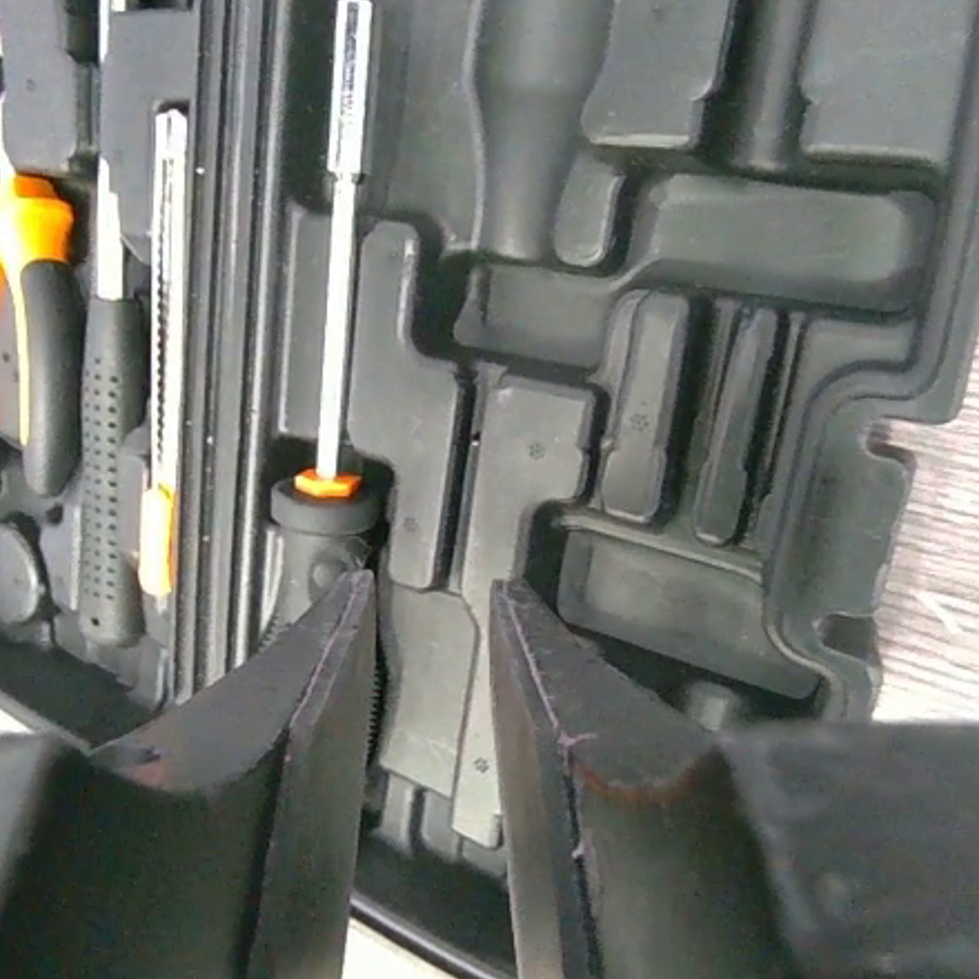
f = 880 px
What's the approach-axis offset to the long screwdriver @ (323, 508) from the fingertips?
That'd be 1.6 inches.

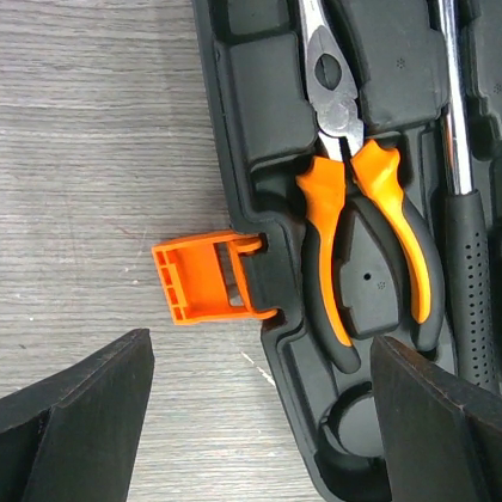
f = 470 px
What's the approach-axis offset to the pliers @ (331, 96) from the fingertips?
That'd be 3.1 inches.

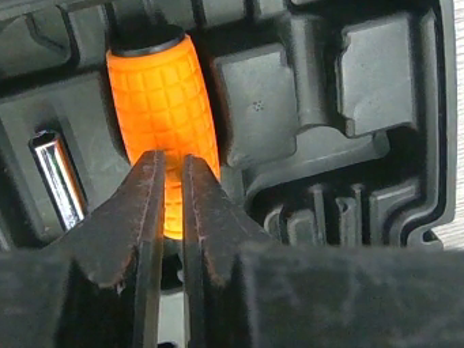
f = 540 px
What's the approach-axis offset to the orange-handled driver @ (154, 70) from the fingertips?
That'd be 0.6 inches.

